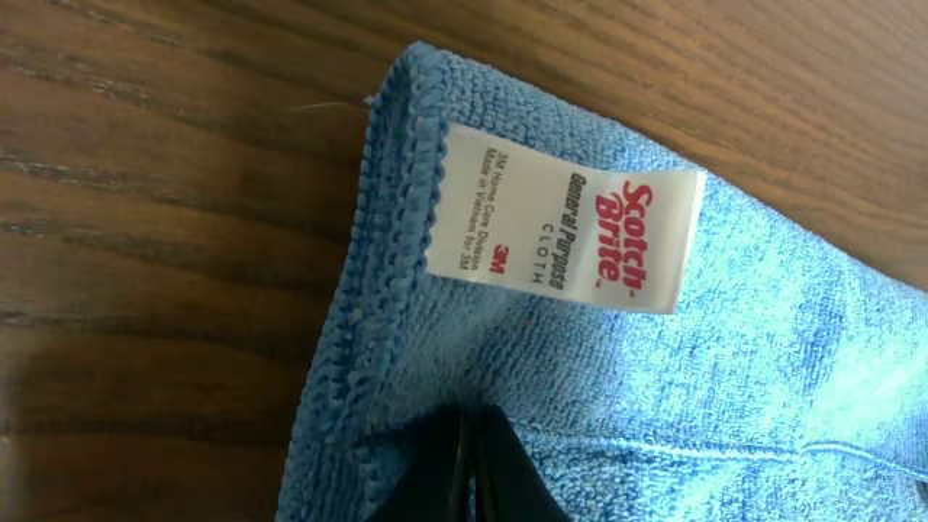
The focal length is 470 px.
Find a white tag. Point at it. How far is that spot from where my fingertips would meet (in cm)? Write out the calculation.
Where the fingertips would meet: pixel (461, 429), depth ≈ 9.5 cm
White tag: pixel (556, 229), depth ≈ 8.6 cm
Ahead = object depth − fingertip depth = 8.6 − 9.5 = -0.9 cm
Right of the fingertips ≈ 1.7 cm
Down from the fingertips ≈ -4.0 cm
Distance = √(ahead² + right² + down²) = √((-0.9)² + 1.7² + (-4.0)²) = 4.4 cm
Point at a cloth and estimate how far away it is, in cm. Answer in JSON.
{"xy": [732, 411], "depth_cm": 12.8}
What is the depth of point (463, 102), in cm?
7.7
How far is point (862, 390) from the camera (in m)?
0.159
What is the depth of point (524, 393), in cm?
9.5
